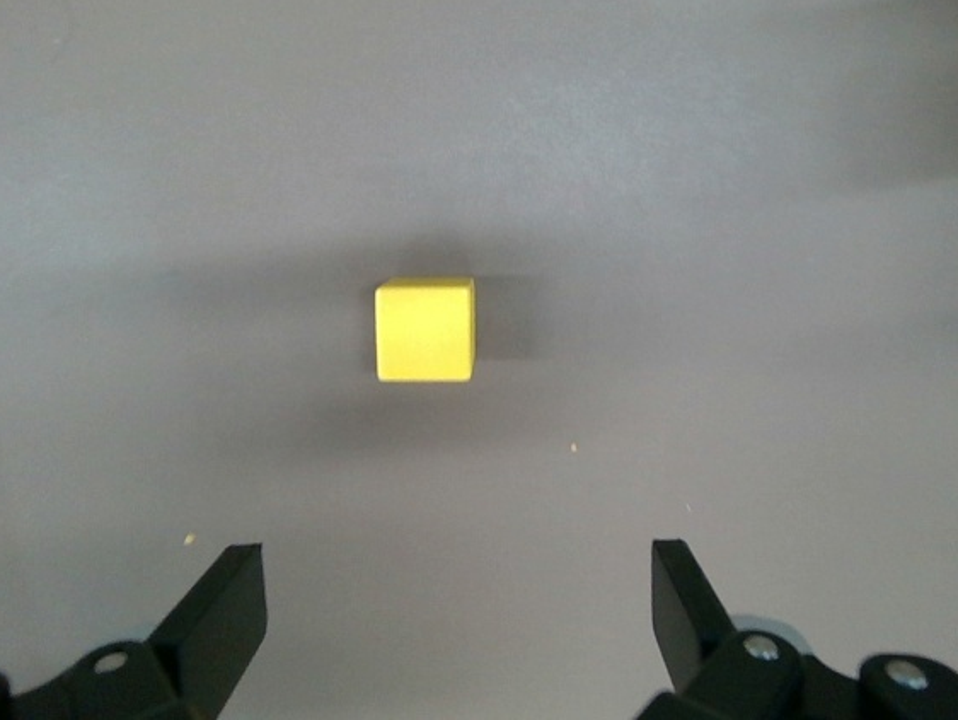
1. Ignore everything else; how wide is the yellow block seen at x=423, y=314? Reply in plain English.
Looks like 0.051 m.
